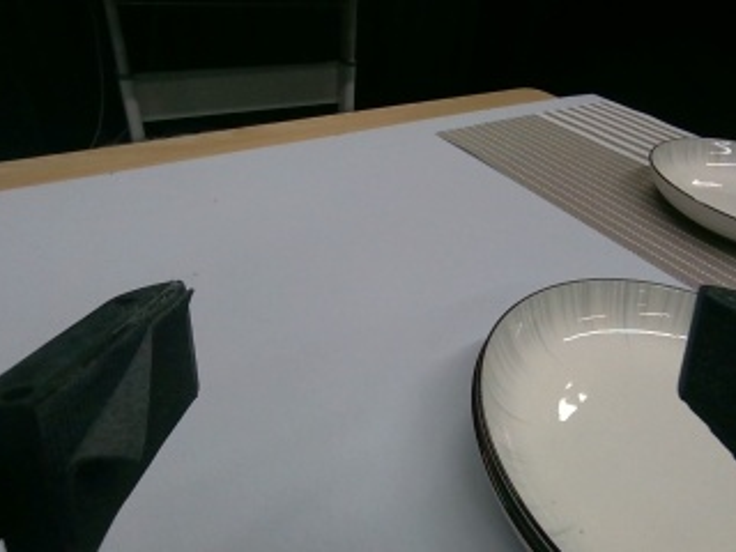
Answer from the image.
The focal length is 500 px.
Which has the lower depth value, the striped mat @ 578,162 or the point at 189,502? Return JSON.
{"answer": "point at 189,502"}
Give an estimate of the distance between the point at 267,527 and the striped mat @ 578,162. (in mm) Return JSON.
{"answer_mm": 424}
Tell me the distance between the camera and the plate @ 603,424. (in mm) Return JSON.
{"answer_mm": 221}
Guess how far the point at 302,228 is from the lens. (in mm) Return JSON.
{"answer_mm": 351}
